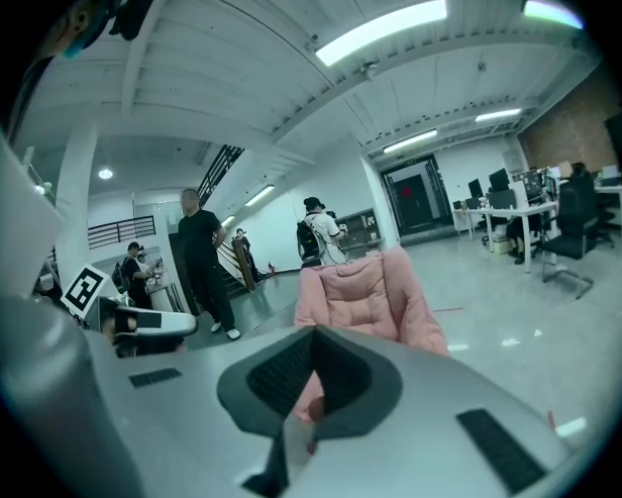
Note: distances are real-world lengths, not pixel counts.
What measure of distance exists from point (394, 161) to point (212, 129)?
4286 mm

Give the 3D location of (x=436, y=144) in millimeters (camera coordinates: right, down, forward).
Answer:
(3293, -2760, 2829)

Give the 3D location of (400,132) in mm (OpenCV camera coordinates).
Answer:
(1908, -2516, 2514)

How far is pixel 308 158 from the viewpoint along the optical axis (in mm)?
2856

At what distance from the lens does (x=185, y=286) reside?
7.826 ft

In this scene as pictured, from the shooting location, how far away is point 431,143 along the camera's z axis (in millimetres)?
2894

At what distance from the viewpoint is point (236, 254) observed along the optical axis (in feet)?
11.51

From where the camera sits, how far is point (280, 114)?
170.6 cm

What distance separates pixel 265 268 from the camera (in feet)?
15.20

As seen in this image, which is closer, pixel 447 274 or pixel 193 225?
pixel 193 225

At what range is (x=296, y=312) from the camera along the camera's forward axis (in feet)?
2.53

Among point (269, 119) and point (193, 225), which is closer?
point (193, 225)

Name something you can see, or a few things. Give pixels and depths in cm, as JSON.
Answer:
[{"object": "armchair", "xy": [371, 296], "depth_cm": 76.3}]

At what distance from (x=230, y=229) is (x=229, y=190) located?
2470mm

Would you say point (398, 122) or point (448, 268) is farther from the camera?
point (398, 122)

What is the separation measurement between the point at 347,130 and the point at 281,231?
9.149 feet

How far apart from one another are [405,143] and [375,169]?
126.7cm

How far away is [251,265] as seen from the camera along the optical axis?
3.86 m
